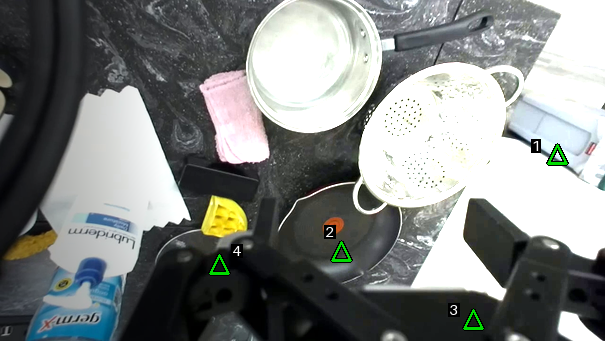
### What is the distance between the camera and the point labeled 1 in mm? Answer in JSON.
{"estimate_mm": 1825}

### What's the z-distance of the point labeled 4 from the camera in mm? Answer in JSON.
{"estimate_mm": 113}

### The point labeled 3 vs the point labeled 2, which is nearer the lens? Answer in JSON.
{"estimate": "point labeled 3"}

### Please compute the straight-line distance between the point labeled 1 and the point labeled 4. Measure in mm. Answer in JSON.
{"estimate_mm": 2187}

